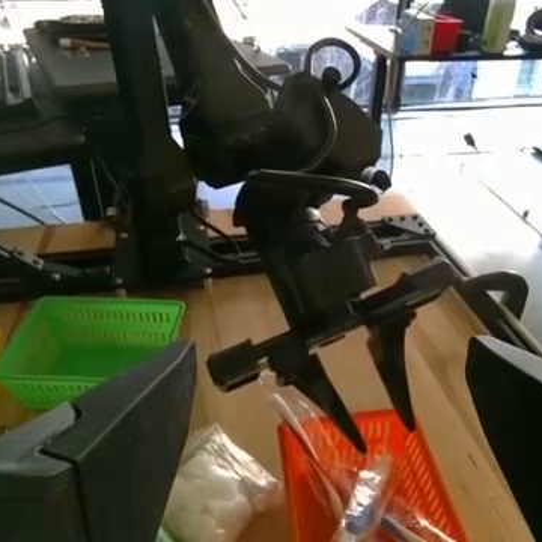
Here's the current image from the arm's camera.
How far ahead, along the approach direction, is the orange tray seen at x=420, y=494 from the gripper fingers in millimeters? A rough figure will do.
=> 187 mm.
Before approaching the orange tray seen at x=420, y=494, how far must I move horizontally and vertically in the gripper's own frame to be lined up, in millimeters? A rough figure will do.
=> Right 85 mm, then down 232 mm.
